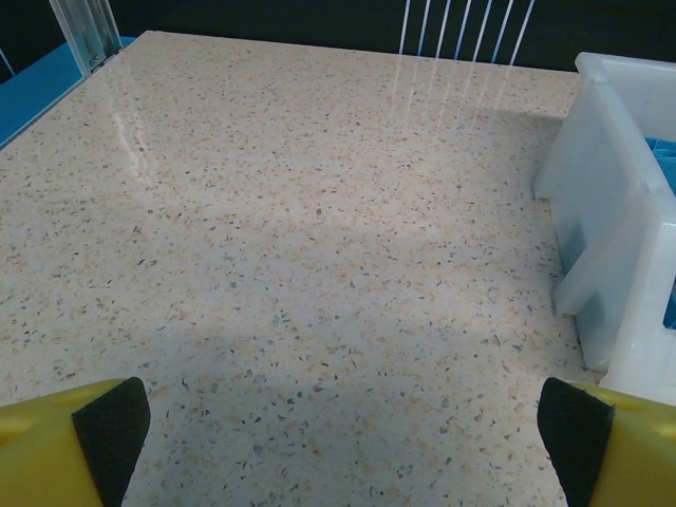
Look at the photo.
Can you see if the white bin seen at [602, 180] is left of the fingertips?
No
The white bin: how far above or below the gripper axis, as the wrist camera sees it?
Up 1.7cm
